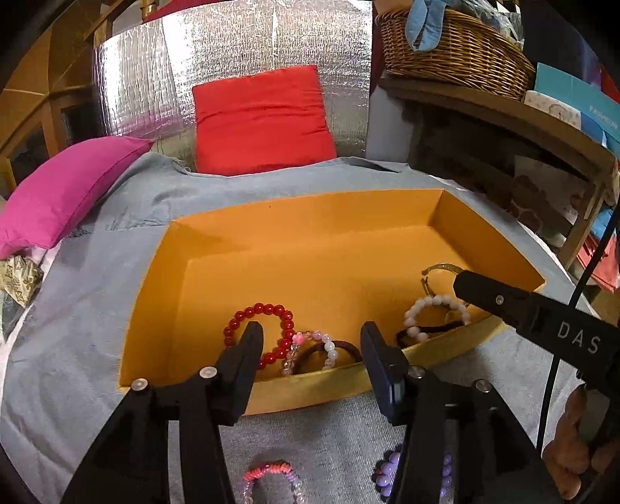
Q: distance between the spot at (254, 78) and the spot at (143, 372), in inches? 31.3
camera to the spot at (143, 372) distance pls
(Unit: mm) 130
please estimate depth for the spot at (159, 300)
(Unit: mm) 187
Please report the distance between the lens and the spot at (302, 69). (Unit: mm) 580
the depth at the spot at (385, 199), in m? 0.283
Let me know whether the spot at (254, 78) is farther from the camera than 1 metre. Nope
